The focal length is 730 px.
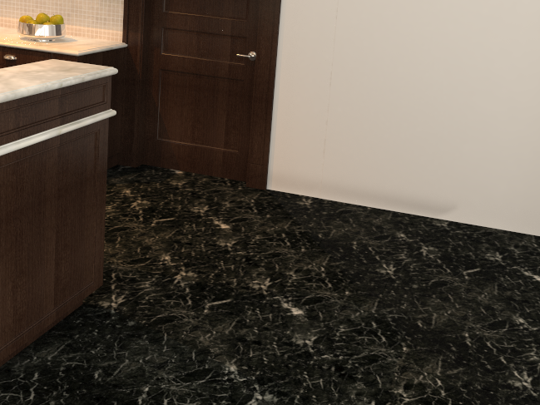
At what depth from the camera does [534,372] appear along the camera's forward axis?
10.4ft

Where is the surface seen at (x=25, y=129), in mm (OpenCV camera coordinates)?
(-873, -264, 2666)

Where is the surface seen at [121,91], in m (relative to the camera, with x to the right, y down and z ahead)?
(-1.08, -0.80, 5.31)

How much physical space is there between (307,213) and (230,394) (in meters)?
2.05

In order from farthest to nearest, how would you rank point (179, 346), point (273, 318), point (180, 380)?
point (273, 318) → point (179, 346) → point (180, 380)

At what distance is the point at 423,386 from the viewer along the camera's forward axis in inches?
119

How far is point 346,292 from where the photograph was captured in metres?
3.77

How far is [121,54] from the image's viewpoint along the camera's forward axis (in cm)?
520

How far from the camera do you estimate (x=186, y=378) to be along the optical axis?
9.78ft

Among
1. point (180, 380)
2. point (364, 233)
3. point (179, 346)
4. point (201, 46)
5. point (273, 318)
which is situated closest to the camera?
point (180, 380)

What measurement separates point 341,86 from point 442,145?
2.52 feet

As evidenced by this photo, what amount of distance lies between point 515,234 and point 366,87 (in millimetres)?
1336

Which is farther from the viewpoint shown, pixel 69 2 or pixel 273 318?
pixel 69 2

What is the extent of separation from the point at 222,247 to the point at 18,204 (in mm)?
1605

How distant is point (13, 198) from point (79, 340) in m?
0.77

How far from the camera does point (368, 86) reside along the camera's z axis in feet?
15.6

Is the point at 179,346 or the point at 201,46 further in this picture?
the point at 201,46

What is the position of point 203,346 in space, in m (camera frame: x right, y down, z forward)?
(-0.27, 0.59, 3.21)

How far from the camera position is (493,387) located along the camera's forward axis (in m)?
3.04

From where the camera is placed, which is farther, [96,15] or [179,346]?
[96,15]

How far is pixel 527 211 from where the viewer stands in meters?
4.67

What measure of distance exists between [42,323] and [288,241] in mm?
1646

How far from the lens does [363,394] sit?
9.68 feet
